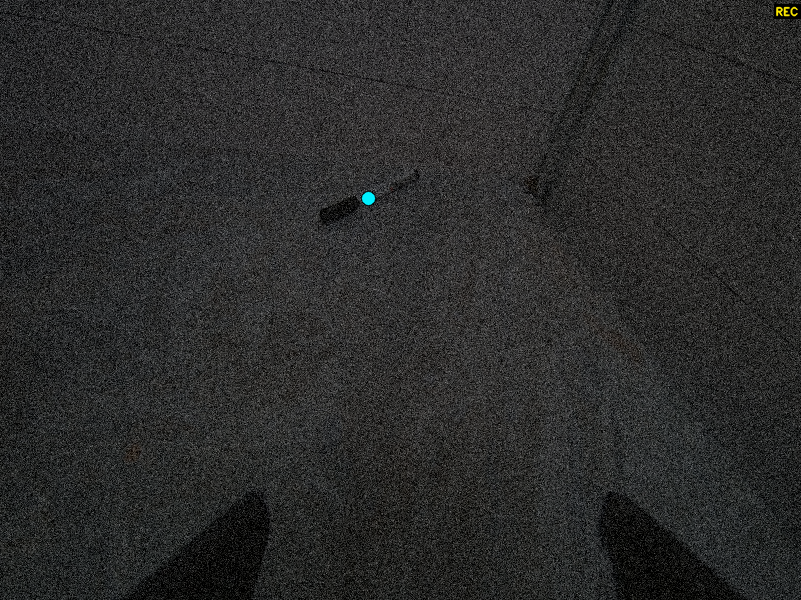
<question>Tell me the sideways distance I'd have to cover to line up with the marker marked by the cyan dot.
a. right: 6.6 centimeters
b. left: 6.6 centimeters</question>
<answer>b. left: 6.6 centimeters</answer>
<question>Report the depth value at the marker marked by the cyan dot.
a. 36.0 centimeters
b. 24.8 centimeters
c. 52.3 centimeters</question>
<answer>a. 36.0 centimeters</answer>
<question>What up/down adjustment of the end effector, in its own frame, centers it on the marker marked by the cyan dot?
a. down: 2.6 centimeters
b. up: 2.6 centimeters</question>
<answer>b. up: 2.6 centimeters</answer>
